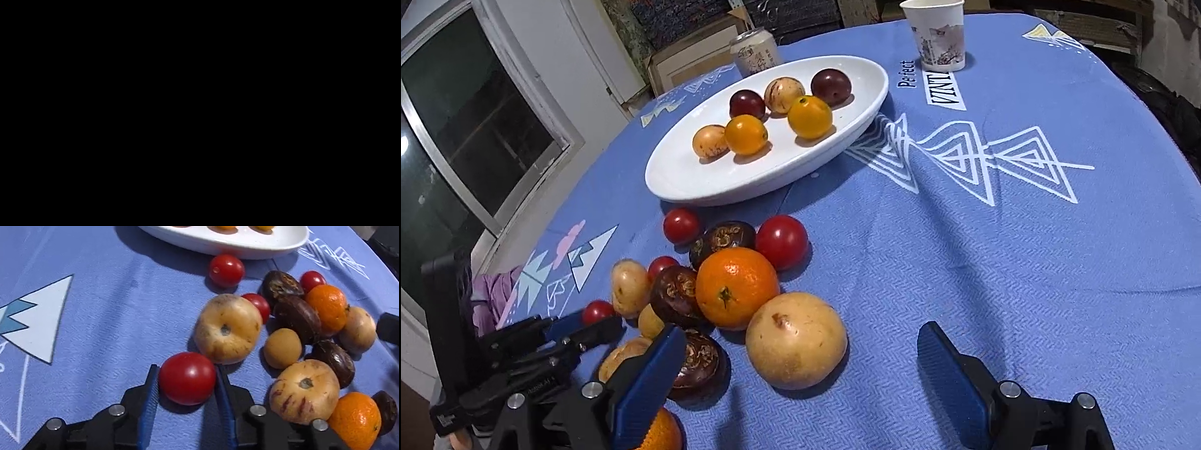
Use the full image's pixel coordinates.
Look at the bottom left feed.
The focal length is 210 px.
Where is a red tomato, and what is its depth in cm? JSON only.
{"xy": [186, 377], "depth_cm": 10.4}
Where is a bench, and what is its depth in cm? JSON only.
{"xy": [87, 273], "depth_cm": 18.1}
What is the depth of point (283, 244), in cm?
22.8
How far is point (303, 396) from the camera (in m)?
0.097
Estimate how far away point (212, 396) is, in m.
0.124
